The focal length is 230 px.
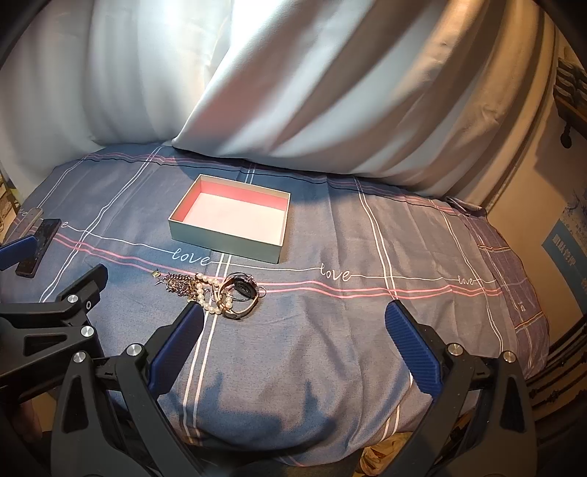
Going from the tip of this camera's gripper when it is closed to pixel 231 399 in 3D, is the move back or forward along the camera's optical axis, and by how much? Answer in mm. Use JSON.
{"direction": "forward", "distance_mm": 76}

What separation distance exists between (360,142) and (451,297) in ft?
1.314

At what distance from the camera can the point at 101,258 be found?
286 mm

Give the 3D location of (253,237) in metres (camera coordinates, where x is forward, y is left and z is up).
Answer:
(0.414, 0.074, -0.001)

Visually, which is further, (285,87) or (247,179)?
(247,179)

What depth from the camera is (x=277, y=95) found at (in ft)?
1.172

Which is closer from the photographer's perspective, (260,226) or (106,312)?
(106,312)

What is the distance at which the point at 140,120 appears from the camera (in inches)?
18.23

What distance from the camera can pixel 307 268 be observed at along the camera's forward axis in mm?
383

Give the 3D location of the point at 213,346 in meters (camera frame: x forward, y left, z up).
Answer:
(0.252, 0.102, -0.140)

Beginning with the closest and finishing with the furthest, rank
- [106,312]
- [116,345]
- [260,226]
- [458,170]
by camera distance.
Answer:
[116,345] → [106,312] → [260,226] → [458,170]

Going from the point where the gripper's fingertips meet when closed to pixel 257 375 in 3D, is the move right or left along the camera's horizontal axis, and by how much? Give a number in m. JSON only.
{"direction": "left", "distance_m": 0.044}

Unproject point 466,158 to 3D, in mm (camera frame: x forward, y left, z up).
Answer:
(555, -582, 264)

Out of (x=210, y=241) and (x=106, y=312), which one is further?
(x=210, y=241)

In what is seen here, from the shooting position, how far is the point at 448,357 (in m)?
0.062

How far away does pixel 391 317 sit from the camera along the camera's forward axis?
0.351ft

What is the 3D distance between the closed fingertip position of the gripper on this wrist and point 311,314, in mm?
204

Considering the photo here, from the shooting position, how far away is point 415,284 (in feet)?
1.308

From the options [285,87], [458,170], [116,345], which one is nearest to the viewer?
[116,345]

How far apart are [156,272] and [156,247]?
5.3 centimetres

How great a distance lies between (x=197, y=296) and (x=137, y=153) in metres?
0.525

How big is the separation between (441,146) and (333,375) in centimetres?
62.5

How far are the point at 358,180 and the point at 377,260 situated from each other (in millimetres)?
298

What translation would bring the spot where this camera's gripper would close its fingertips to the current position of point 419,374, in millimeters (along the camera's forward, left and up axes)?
(-58, -52, -21)

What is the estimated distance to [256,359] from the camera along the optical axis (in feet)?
0.823

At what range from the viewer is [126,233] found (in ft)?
1.112

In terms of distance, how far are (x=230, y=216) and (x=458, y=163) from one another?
2.377ft
